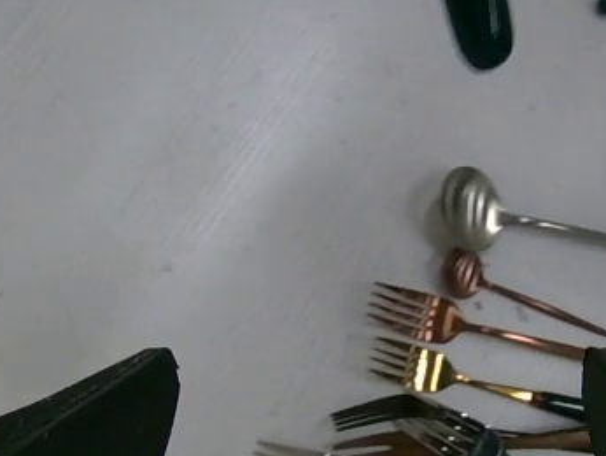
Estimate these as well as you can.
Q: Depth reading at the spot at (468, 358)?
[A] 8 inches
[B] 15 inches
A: B
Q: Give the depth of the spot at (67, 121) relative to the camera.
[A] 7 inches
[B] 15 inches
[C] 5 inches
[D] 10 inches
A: B
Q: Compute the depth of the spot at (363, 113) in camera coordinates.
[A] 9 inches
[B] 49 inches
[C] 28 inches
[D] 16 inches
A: D
